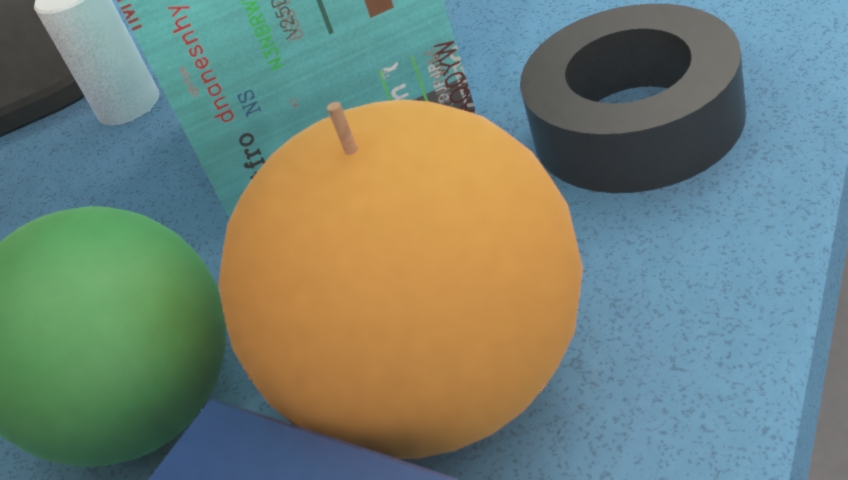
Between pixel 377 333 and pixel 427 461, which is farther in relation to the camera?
pixel 427 461

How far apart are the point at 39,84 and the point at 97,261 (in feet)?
0.590

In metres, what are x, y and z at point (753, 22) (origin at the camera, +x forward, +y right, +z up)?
(0.310, 0.093, 0.062)

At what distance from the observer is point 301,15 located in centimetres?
26.9

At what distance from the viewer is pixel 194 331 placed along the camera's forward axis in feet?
0.747

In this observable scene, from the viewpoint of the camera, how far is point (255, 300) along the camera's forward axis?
0.644 ft

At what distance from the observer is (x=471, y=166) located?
19.6cm

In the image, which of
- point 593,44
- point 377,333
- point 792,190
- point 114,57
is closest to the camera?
point 377,333

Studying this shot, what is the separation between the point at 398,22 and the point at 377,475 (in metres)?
0.132

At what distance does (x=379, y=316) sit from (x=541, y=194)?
0.131 feet

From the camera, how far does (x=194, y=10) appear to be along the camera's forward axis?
0.847ft

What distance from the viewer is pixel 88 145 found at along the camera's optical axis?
0.358 meters

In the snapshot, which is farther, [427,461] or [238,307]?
[427,461]

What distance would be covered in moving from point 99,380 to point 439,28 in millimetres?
128

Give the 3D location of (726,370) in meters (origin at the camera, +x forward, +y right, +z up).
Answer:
(0.225, 0.062, -0.027)

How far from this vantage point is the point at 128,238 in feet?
0.743

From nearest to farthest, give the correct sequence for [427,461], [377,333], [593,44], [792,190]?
1. [377,333]
2. [427,461]
3. [792,190]
4. [593,44]

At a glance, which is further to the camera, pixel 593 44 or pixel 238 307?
pixel 593 44

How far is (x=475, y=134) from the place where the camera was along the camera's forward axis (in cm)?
20.4

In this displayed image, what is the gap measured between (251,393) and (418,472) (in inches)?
3.15

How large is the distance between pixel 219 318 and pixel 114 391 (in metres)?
0.030

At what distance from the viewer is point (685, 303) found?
241mm

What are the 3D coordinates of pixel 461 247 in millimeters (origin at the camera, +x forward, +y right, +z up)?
(188, 6, -1)
